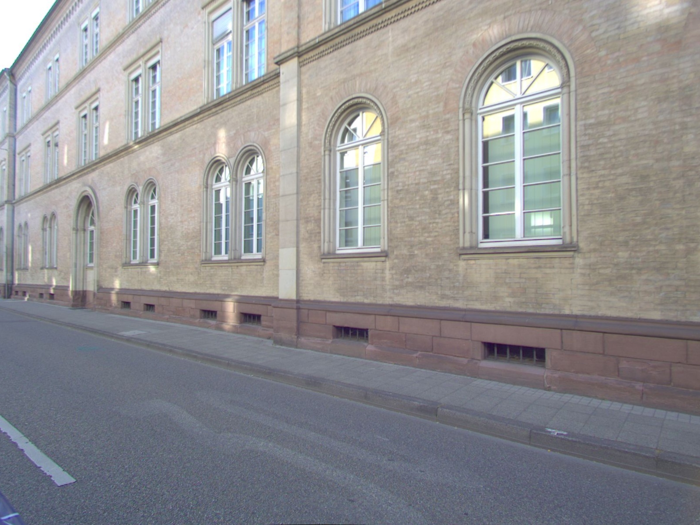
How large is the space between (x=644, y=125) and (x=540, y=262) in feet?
6.14

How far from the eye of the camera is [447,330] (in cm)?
661

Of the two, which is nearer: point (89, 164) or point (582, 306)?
point (582, 306)

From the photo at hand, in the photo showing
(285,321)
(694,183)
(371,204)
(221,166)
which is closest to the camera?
(694,183)

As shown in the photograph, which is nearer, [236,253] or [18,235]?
[236,253]

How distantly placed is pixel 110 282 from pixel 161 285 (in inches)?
164

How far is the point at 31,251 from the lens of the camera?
23.3 m

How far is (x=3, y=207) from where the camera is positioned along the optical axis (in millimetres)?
26641

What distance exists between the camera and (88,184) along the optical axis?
57.9 feet

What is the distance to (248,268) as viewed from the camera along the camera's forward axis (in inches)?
409

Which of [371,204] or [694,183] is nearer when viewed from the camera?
[694,183]

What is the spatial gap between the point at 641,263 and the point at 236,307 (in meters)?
8.16

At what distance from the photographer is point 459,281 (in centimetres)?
659

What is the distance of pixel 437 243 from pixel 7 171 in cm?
3039

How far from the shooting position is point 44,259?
22145mm

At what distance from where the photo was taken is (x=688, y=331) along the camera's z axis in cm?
486

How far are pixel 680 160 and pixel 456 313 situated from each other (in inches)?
123

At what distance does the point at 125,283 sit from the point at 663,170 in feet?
49.9

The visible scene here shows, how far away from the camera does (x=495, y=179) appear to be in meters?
7.01

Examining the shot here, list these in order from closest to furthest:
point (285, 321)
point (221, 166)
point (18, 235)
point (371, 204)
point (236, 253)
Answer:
point (371, 204), point (285, 321), point (236, 253), point (221, 166), point (18, 235)

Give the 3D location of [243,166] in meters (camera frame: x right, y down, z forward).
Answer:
(-2.71, -2.37, 10.95)

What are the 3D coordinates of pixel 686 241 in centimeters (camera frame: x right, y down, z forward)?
(361, -22, 497)

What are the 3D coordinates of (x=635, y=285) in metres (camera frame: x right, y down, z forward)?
(3.24, 0.26, 5.21)
